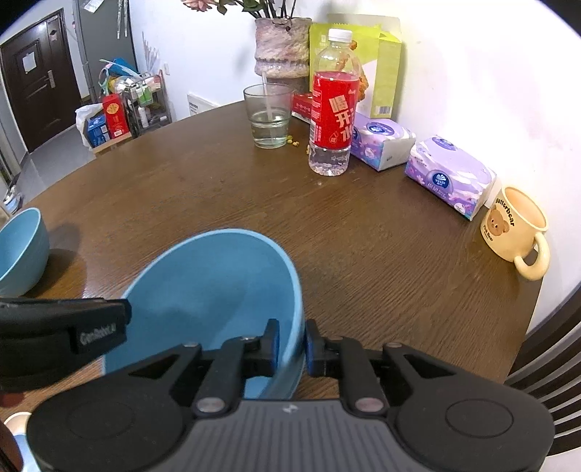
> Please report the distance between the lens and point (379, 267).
0.303 m
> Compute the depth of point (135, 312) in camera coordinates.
0.163 m
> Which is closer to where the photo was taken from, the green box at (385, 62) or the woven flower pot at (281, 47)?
the green box
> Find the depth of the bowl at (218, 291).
0.193 m
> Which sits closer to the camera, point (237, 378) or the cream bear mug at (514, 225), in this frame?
point (237, 378)
